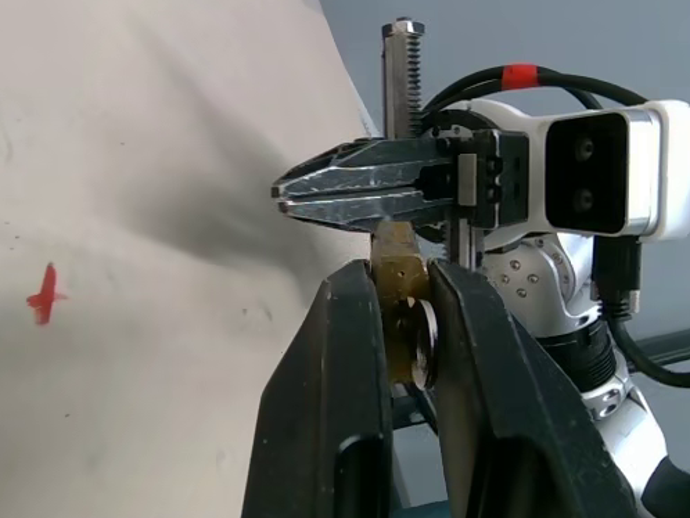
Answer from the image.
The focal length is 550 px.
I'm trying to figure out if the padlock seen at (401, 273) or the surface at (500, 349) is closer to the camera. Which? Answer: surface at (500, 349)
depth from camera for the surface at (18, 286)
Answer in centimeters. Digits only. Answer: 12.6
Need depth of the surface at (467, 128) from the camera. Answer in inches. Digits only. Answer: 8.2
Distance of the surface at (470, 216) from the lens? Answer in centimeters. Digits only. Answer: 19.5
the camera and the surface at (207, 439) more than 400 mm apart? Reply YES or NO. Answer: NO
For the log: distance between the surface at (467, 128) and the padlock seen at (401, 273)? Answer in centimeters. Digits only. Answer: 12.5
